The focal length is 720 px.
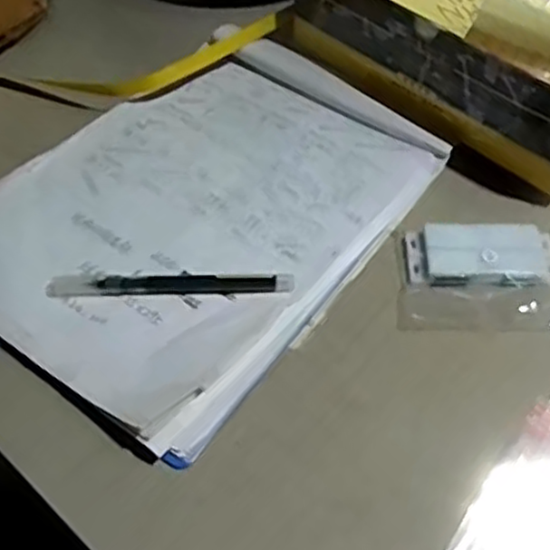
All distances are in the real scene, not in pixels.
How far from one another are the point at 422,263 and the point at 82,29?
38.6 cm

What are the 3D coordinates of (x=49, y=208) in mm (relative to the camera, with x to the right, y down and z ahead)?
(-141, -41, 460)

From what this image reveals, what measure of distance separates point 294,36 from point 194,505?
1.218 feet

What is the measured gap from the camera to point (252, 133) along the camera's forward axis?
1.661 ft

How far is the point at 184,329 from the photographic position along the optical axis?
40.7 centimetres

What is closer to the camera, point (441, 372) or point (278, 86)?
point (441, 372)

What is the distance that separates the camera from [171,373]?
0.383 metres

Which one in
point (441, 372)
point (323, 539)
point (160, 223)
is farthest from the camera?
point (160, 223)

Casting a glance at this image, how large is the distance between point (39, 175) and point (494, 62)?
300 mm

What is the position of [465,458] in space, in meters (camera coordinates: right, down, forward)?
(0.099, 0.095, 0.365)

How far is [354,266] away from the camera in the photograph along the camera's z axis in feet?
1.446

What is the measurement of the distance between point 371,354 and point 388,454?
61 mm

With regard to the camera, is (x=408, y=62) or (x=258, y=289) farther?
(x=408, y=62)

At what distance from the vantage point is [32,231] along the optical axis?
44.9 centimetres

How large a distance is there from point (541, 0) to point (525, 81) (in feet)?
0.184

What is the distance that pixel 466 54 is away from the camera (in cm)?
45.7

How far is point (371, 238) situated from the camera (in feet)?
1.483

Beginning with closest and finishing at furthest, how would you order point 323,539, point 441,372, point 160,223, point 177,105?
point 323,539 < point 441,372 < point 160,223 < point 177,105

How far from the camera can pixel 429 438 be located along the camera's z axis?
37.7 centimetres

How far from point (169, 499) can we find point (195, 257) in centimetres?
14.7

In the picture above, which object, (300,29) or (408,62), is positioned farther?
(300,29)

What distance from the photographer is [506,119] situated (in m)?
0.464

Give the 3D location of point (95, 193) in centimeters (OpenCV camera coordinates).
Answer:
(-11.4, -5.2, 46.8)
